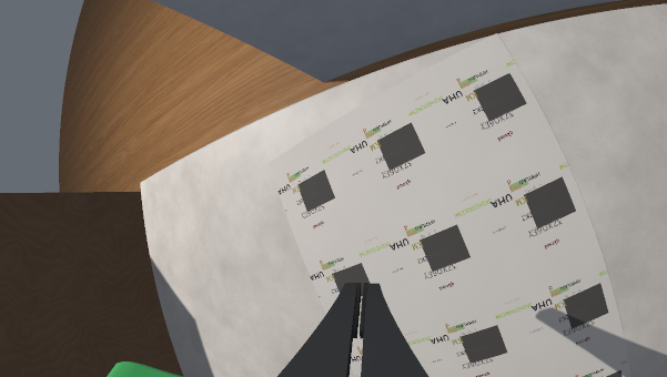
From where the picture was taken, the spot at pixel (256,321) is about 28.9 centimeters away.
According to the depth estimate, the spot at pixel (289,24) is 65.3 centimeters from the camera.
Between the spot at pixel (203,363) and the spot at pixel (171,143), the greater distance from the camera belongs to the spot at pixel (171,143).
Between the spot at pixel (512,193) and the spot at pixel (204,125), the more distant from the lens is the spot at pixel (204,125).
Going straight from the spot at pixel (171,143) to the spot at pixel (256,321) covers 143.2 centimeters.
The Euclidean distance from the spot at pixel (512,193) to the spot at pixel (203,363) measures 39.8 centimeters.
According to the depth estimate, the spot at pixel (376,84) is 22.5 centimeters from the camera.
